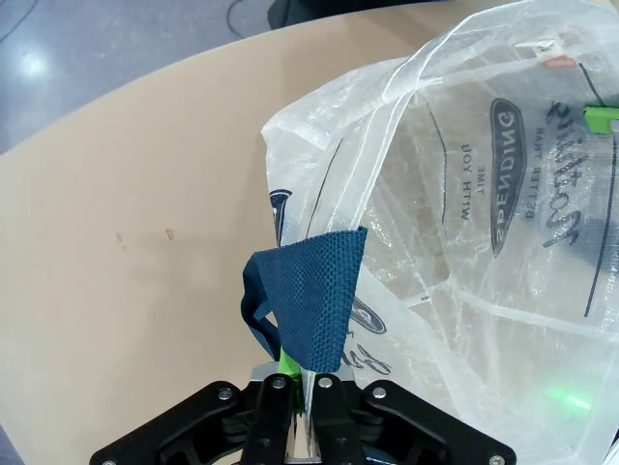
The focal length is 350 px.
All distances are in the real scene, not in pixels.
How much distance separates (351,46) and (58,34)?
157.7 cm

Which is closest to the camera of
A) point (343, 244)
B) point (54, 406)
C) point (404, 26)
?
point (343, 244)

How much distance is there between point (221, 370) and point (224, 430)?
28.2 cm

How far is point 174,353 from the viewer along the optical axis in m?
0.344

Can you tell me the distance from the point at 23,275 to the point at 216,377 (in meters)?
0.266

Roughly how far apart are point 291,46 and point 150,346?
1.246ft

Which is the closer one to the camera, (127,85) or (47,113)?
(127,85)

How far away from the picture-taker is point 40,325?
1.048ft

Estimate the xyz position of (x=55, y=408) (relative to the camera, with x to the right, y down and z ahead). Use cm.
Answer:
(-31.4, 21.1, 31.4)

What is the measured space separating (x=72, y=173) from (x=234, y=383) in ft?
0.990

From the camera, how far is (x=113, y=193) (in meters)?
0.344

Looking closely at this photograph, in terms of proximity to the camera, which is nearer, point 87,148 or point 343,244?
point 343,244

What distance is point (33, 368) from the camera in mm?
313

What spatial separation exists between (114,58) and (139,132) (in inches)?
46.81

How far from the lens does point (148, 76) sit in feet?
1.167

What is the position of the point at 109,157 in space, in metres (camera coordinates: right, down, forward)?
(-0.225, -0.090, 0.345)

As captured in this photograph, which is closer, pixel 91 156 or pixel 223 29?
pixel 91 156

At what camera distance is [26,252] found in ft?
1.057

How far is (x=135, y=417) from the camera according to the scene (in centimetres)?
33.1

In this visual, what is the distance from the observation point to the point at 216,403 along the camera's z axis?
0.291ft

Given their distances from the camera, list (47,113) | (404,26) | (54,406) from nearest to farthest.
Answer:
(54,406) → (404,26) → (47,113)

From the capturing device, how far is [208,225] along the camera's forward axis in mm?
358

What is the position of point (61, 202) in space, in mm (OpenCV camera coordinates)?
(-287, -40, 333)
